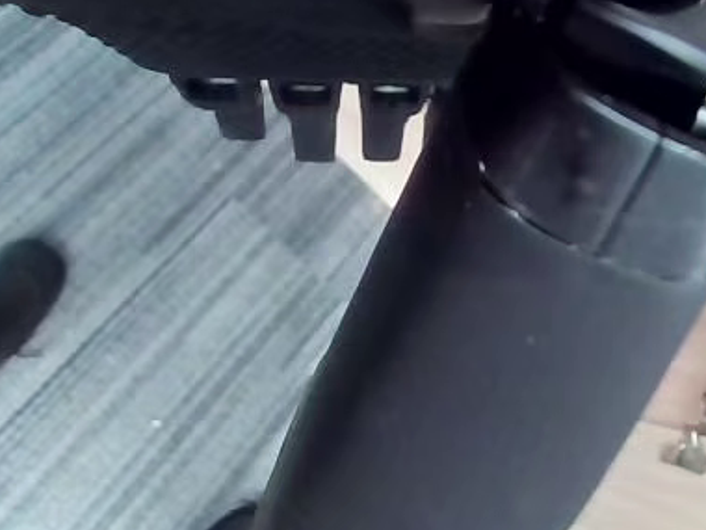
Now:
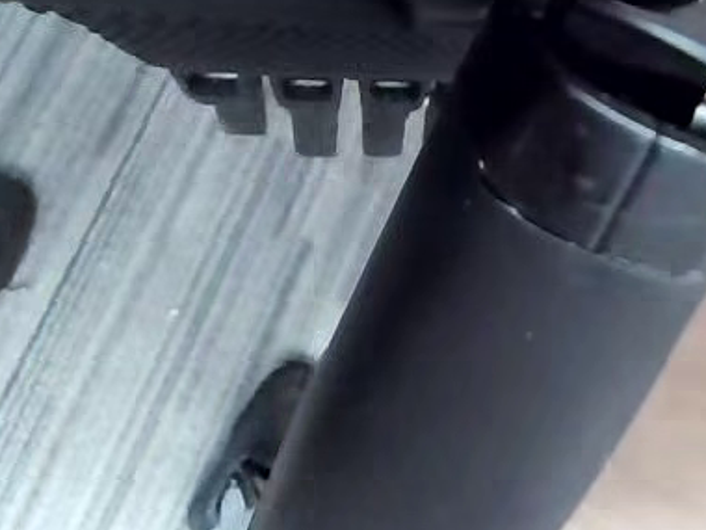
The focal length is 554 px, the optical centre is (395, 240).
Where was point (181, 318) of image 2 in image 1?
[161, 431]
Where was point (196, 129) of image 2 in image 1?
[240, 248]
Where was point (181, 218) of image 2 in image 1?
[197, 330]
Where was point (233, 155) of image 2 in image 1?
[268, 280]
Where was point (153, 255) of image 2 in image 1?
[158, 360]
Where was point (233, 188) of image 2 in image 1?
[255, 313]
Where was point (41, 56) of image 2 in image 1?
[125, 154]
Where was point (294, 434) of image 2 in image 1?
on the gripper
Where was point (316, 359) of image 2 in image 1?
hidden
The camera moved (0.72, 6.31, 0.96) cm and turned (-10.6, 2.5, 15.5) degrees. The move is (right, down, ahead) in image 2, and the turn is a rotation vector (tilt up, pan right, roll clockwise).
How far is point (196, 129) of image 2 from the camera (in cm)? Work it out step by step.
Match in image 1: (240, 248)
Lens distortion: small
With the camera's turn undone = (240, 248) rotated by (10.6, -2.5, -15.5) degrees = (207, 191)
Disparity in y = 191 - 129 = 62 px
Pixels from centre = 191 - 240 = -49 px
Depth = (focal length · move down - pixels from centre · move ahead) / disparity = (554 · 6.31 - (-49) · 0.96) / 62 = (3495.74 - (-47.04)) / 62 = 3542.78 / 62 = 57.1 cm
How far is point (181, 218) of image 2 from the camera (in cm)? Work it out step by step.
Match in image 1: (197, 330)
Lens distortion: small
With the camera's turn undone = (197, 330) rotated by (10.6, -2.5, -15.5) degrees = (192, 281)
Disparity in y = 281 - 218 = 63 px
Pixels from centre = 281 - 240 = 41 px
Depth = (focal length · move down - pixels from centre · move ahead) / disparity = (554 · 6.31 - 41 · 0.96) / 63 = (3495.74 - 39.36) / 63 = 3456.38 / 63 = 54.9 cm
